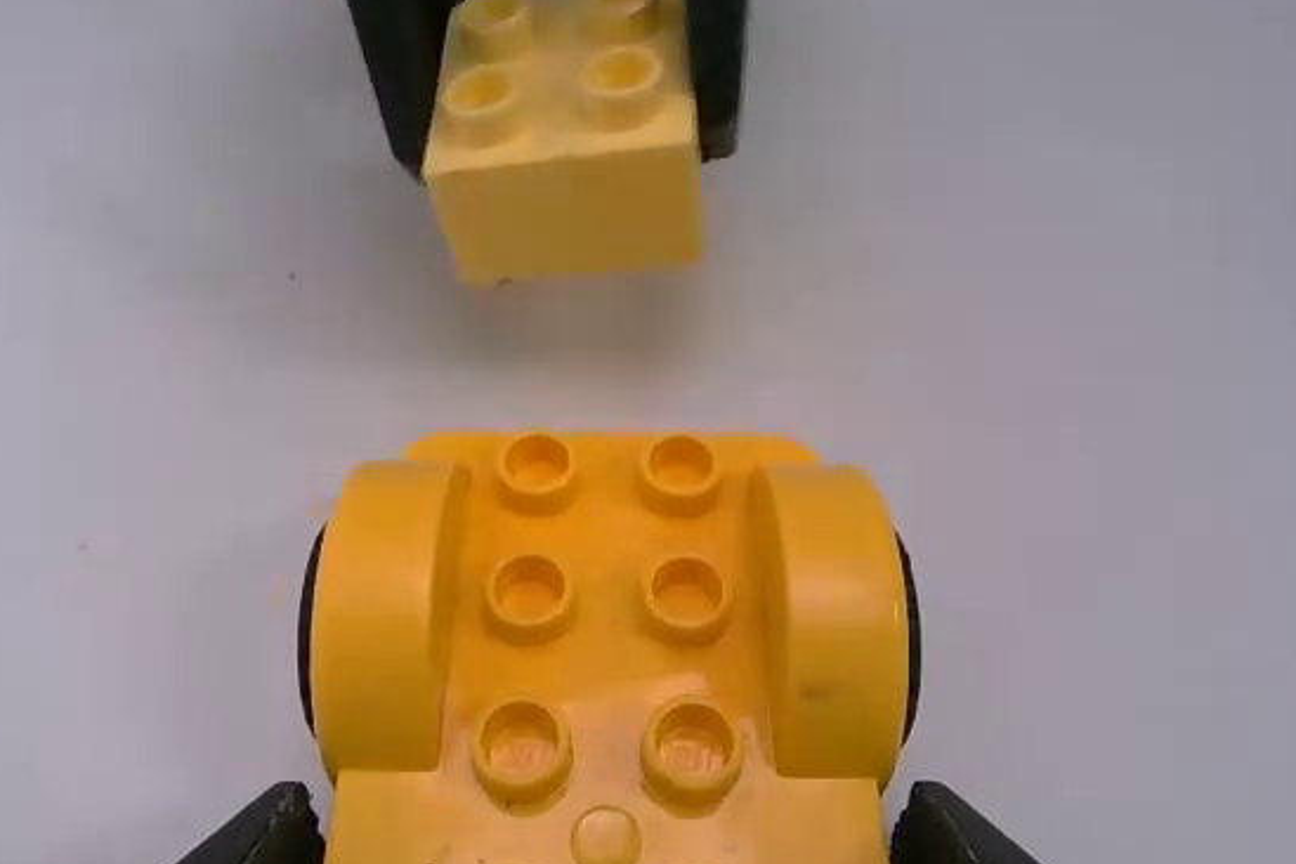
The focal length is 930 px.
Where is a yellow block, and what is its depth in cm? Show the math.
Position in the image: (560, 166)
Edges: (429, 139), (695, 114)
Apparent size = sqrt((695 - 429)^2 + (139 - 114)^2) = 267 px
Real size ≈ 3.1 cm
Depth = focal length * real size / apparent size = 930 * 3.1 / 267 = 10.8 cm
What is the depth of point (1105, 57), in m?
0.18
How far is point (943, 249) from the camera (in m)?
0.15
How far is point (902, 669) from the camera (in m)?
0.08
